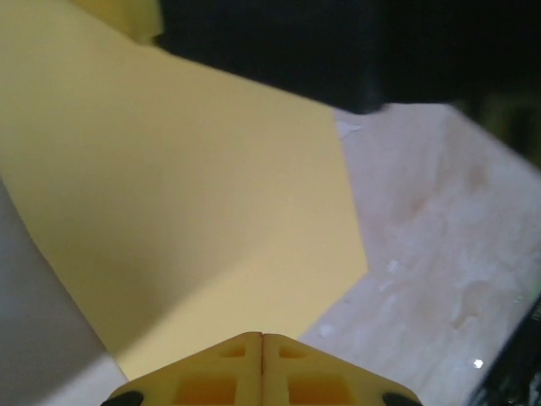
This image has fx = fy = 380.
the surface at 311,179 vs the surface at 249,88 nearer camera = surface at 249,88
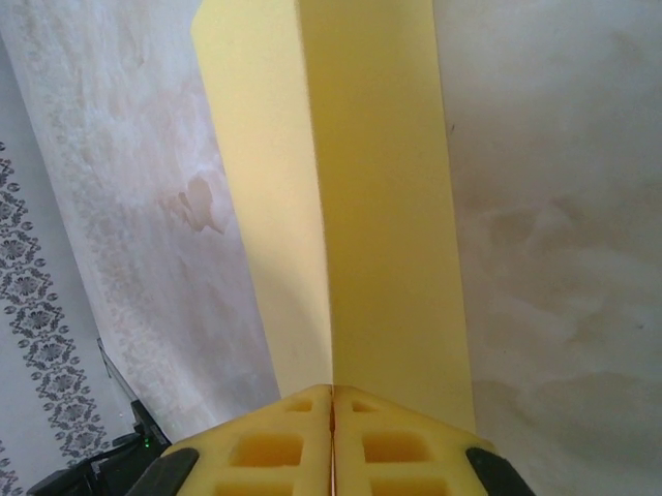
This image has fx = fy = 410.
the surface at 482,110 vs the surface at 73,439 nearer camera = surface at 482,110
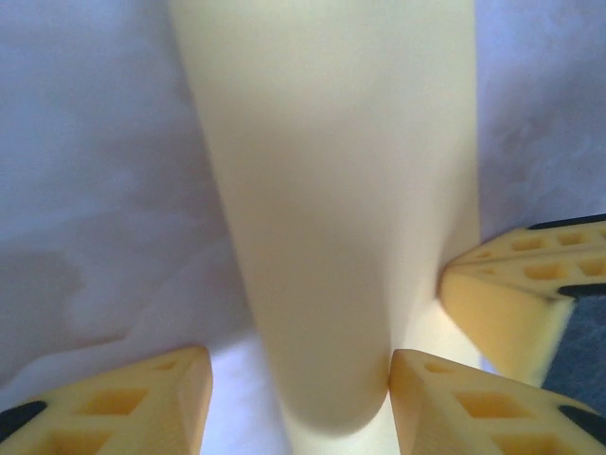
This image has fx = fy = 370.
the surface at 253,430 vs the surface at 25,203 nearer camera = surface at 25,203
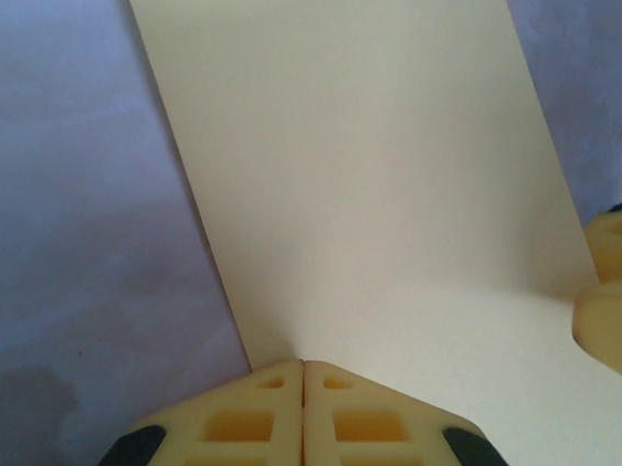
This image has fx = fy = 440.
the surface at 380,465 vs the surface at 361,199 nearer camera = surface at 380,465
